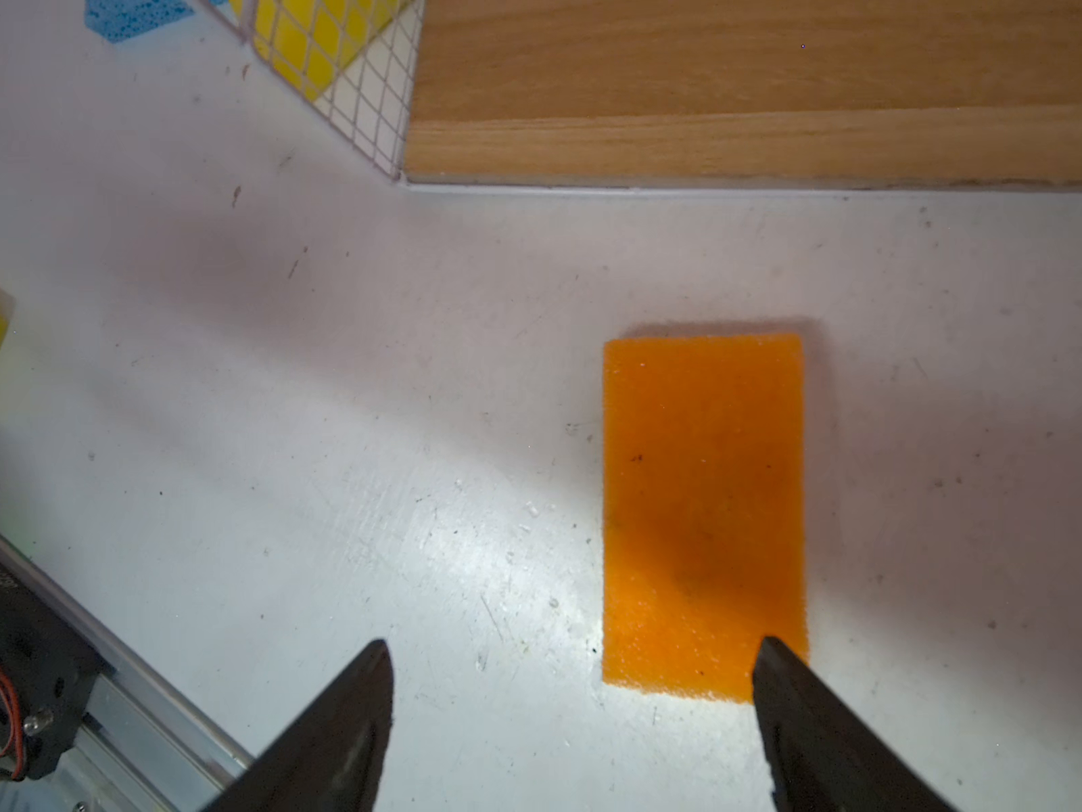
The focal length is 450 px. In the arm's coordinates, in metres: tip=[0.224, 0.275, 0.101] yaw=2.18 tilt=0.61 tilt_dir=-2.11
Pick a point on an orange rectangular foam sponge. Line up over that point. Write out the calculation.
Orange rectangular foam sponge: at (704, 513)
Spot straight below the gripper: (618, 570)
Error right in the picture ≈ 0.031 m
Error up in the picture ≈ 0.020 m
Picture right, in the arm's axes = (cos(yaw), sin(yaw)) = (cos(2.18), sin(2.18)) = (-0.572, 0.820)
Picture up, in the arm's axes = (-sin(yaw), cos(yaw)) = (-0.820, -0.572)
Move = error right × picture right + error up × picture up = 0.031 × (-0.572, 0.820) + 0.020 × (-0.820, -0.572) = (-0.034, 0.014) m
Target = tip + move = (0.224, 0.275) + (-0.034, 0.014) = (0.190, 0.289) m
Length of the move = √((-0.034)² + 0.014²) = 0.037 m
Lined up before the move (within 0.02 m)? 0.037 ≥ 0.02, so no
